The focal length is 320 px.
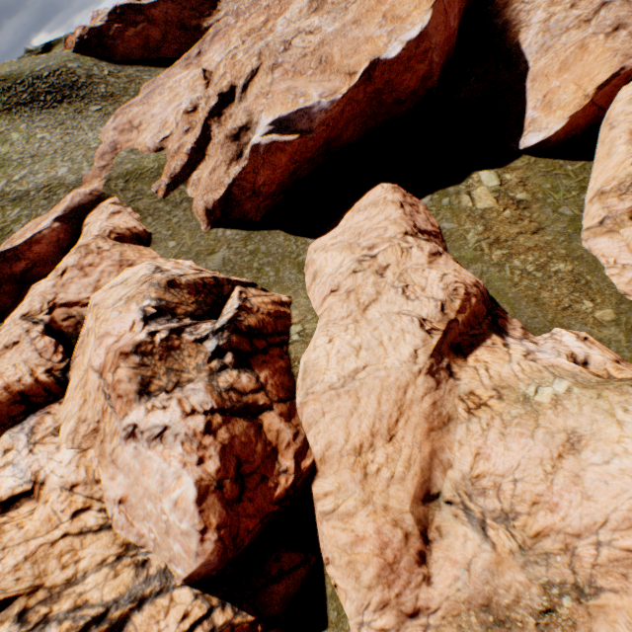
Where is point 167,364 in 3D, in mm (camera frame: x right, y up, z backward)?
(-6820, -2243, -14500)

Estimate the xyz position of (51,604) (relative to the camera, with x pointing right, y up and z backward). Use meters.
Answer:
(-9.27, -10.14, -11.09)

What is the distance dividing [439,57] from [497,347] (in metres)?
28.4

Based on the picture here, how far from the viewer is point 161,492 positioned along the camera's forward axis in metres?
12.2

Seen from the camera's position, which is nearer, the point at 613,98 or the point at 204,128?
the point at 613,98

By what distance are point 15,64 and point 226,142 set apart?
50.6 m

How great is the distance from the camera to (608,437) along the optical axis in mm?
10789

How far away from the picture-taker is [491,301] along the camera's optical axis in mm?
18484

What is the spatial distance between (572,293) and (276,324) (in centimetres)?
1750

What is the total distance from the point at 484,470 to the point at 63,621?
16006mm

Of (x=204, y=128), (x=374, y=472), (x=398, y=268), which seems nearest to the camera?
(x=374, y=472)

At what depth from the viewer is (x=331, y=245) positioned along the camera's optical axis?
71.3 ft

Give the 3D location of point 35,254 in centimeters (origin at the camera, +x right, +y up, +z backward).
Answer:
(-2255, 495, -2536)

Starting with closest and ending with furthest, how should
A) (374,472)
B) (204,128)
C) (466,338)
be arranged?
(374,472) < (466,338) < (204,128)

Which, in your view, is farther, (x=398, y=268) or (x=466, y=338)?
(x=398, y=268)

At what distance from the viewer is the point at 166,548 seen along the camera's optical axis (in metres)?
12.7

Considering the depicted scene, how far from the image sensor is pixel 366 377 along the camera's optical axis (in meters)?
15.1

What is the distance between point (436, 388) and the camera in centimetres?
1470

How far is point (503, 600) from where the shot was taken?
1091 centimetres

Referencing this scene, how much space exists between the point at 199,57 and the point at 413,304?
4781 cm

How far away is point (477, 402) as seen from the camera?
46.8 feet

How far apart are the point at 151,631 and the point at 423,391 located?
13.6 m

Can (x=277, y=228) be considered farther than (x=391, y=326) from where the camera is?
Yes
